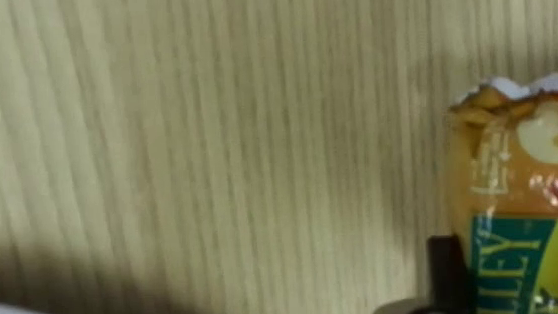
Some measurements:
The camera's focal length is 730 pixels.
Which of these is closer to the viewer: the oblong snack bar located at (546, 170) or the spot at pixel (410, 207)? The oblong snack bar located at (546, 170).
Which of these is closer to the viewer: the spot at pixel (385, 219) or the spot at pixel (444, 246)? The spot at pixel (444, 246).
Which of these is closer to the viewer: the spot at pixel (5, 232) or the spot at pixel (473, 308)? The spot at pixel (473, 308).
